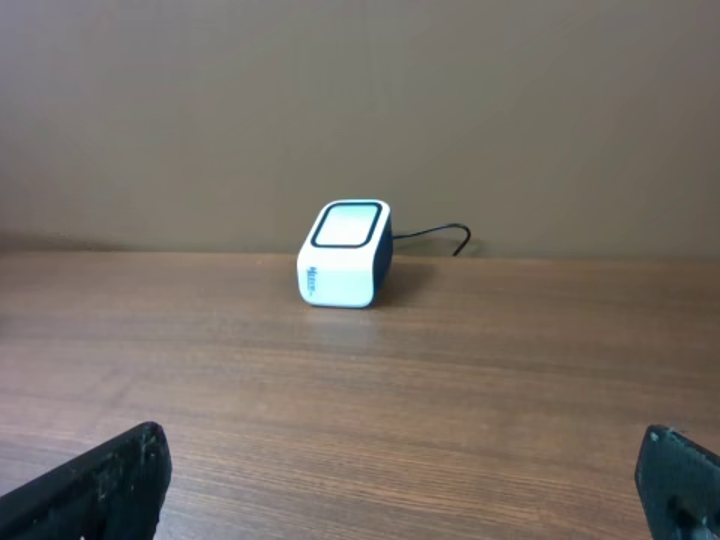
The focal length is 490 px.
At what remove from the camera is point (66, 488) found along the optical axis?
7.1 cm

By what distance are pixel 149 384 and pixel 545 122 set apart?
493mm

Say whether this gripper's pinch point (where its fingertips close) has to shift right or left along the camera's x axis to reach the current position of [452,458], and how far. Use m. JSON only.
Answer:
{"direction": "right", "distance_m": 0.056}

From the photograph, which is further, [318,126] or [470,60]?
[318,126]

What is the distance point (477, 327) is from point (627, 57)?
1.060 feet

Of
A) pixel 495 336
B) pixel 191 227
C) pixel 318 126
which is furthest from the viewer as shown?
pixel 191 227

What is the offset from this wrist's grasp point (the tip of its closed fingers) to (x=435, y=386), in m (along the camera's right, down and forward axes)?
(0.055, 0.062, 0.306)

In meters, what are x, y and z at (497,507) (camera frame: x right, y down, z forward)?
(0.084, 0.145, 0.289)

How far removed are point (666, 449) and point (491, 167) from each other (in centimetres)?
53.2

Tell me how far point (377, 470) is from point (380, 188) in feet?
1.287

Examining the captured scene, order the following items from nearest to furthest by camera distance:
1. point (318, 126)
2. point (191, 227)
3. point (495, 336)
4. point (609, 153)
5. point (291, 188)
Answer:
point (495, 336), point (609, 153), point (318, 126), point (291, 188), point (191, 227)

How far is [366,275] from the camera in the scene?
1.700 ft

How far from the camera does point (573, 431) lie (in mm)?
333

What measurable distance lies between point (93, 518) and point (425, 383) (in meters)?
0.347

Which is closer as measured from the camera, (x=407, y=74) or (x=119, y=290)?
(x=407, y=74)

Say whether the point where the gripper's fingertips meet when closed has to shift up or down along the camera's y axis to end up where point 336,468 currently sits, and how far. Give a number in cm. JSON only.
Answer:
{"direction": "down", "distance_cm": 10.2}

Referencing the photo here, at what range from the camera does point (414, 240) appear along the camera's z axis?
25.77 inches

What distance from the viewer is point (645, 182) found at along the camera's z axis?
0.526 metres

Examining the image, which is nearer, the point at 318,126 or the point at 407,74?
the point at 407,74

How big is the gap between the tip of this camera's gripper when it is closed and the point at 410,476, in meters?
0.250

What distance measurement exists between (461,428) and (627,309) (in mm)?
232

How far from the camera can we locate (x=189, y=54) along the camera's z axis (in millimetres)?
644

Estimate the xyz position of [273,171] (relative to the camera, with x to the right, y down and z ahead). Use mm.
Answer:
(-116, -135, 680)

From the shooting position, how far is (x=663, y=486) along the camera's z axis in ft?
0.266

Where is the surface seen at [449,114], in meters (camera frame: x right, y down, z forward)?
(0.107, -0.184, 0.568)

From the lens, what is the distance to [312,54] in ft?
1.943

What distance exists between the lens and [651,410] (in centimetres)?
33.8
